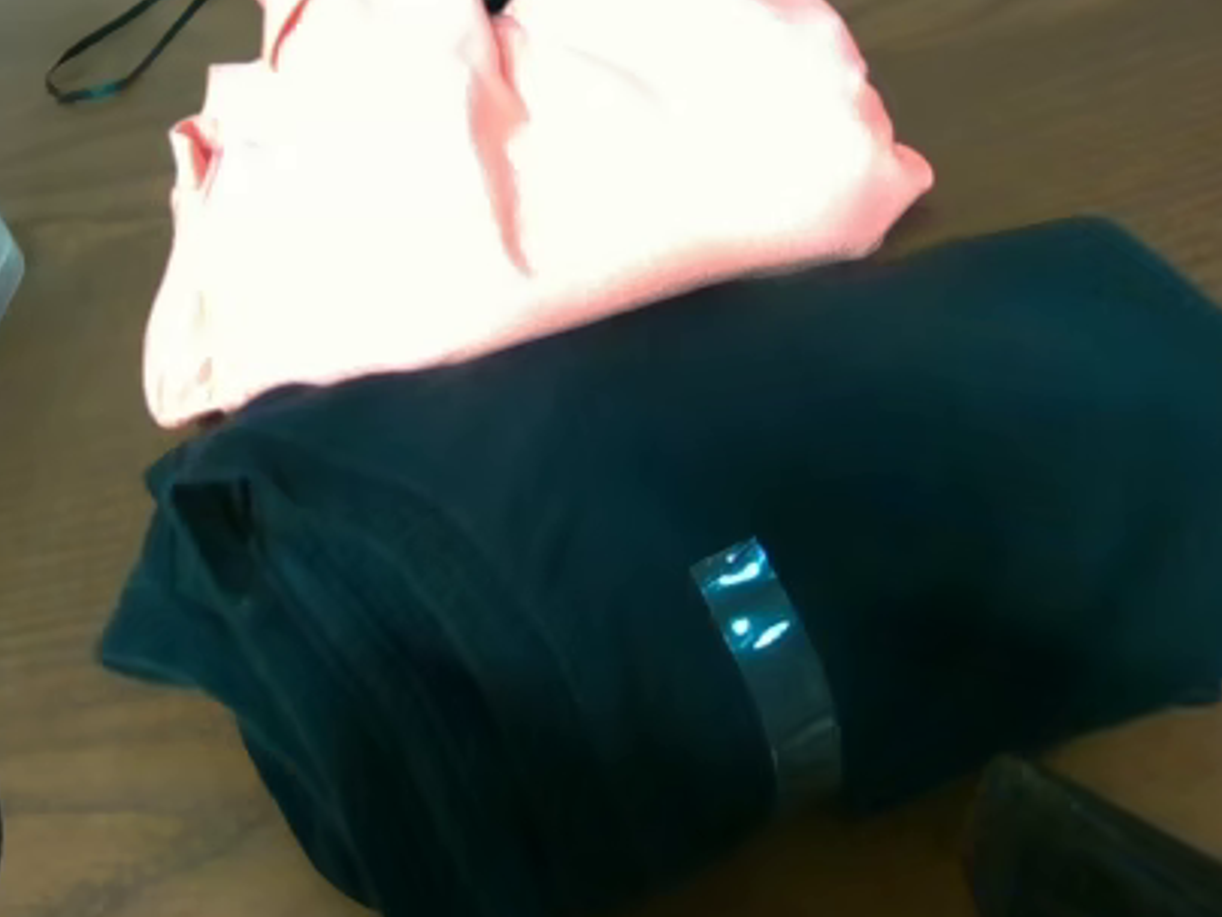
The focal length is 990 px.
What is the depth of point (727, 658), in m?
0.156
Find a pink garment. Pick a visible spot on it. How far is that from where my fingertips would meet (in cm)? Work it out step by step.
Where the fingertips would meet: pixel (479, 828), depth ≈ 9.5 cm
Pink garment: pixel (467, 180), depth ≈ 22.6 cm
Forward = object depth - fingertip depth = 22.6 - 9.5 = 13.1 cm
Right of the fingertips ≈ -0.3 cm
Down from the fingertips ≈ -10.1 cm
Straight-line distance = √(forward² + right² + down²) = √(13.1² + (-0.3)² + (-10.1)²) = 16.5 cm
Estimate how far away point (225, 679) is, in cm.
18.8
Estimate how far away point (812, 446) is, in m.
0.168
